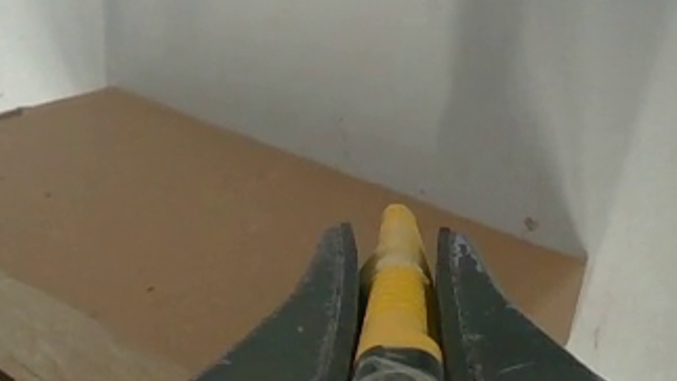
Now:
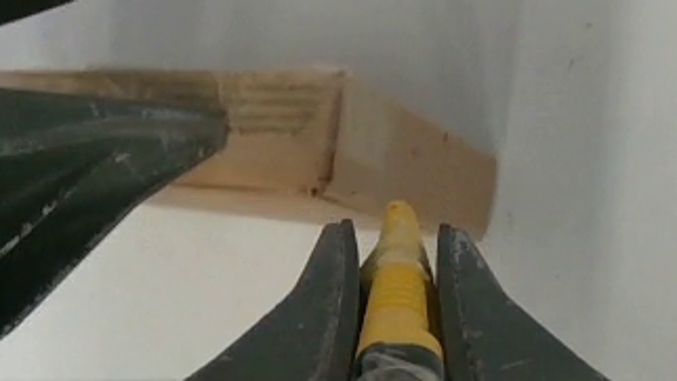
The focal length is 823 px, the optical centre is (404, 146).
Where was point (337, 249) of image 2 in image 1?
on the gripper
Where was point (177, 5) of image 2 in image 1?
out of view
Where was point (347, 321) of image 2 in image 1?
on the gripper
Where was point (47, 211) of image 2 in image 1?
moved
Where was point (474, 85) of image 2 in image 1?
[575, 146]
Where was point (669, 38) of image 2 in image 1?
out of view
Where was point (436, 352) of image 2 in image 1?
on the gripper
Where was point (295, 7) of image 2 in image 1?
out of view
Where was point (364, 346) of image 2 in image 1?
on the gripper
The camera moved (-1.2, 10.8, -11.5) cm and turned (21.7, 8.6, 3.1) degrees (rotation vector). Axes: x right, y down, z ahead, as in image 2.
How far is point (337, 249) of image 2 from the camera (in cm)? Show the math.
Match in image 1: it moves with the camera, so can't triangulate
Depth ≈ 12.9 cm
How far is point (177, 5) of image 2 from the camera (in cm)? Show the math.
Match in image 1: out of view, so can't triangulate
Depth ≈ 39.2 cm
